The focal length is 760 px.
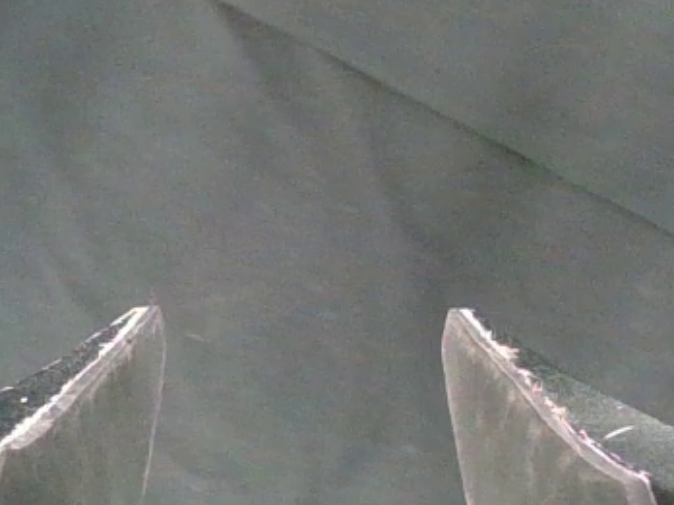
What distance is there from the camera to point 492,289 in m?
0.289

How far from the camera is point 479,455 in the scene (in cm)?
12.2

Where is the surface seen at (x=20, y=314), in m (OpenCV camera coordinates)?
(-0.148, 0.027, 0.348)

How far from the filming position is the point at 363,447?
0.304m

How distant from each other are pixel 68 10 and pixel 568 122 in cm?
22.5

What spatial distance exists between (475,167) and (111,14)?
0.176m

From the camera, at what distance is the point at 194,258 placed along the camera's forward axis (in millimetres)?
323

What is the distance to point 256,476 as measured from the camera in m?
0.316

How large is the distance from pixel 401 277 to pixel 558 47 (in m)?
0.102

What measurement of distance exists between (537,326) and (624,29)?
11.0cm

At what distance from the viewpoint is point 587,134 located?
0.277m

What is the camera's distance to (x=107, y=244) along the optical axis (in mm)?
335

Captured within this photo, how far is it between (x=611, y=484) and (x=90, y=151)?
30.7 centimetres

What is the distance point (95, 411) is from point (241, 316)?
21.7 cm

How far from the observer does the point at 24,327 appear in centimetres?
34.8

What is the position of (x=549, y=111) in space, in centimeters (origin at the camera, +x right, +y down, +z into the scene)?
(7.7, -5.3, 28.0)

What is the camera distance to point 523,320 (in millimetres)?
287

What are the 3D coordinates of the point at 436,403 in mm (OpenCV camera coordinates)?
(38, 57, 295)
